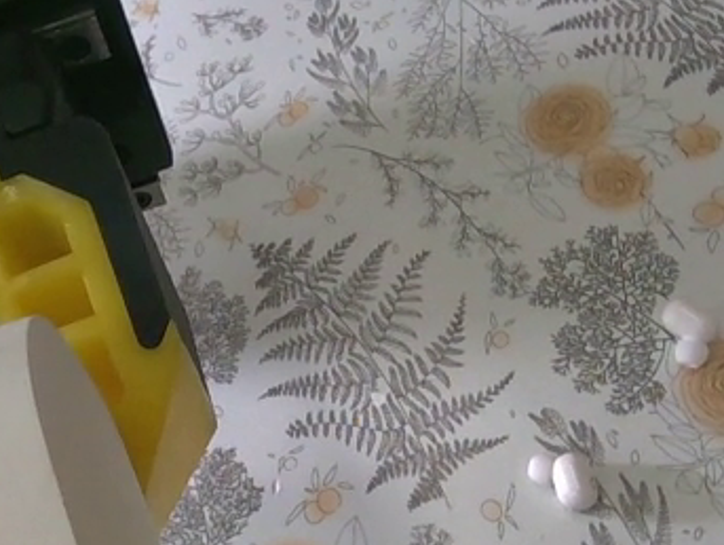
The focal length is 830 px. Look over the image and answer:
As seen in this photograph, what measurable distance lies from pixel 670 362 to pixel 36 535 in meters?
0.30

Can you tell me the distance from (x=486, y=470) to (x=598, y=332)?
74 mm

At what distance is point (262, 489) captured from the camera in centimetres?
35.1

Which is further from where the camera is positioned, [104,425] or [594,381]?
[594,381]

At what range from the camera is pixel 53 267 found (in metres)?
0.12

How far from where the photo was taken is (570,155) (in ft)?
1.30

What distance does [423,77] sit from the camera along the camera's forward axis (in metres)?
0.44

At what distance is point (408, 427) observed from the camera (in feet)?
1.15

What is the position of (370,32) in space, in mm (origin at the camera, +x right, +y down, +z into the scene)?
(4, -131, 466)

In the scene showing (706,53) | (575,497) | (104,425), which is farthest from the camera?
(706,53)

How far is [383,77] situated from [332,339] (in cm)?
15.2

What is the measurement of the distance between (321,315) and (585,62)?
179mm

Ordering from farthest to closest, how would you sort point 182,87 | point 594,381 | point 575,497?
1. point 182,87
2. point 594,381
3. point 575,497

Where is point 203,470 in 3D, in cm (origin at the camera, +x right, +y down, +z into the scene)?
(-7.1, 8.9, 36.2)

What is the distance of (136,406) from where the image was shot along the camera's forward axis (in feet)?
0.40

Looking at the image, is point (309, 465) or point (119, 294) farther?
point (309, 465)

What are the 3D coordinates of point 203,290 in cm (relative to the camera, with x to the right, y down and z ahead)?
(-8.0, 0.9, 40.9)

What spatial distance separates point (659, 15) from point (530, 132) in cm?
8.7

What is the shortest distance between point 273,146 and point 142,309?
1.078 ft

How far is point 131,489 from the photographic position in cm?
10.1

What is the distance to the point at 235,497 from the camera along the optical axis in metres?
0.35

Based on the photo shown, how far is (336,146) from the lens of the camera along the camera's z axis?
1.421 ft

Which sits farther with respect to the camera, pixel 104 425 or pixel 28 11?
pixel 28 11
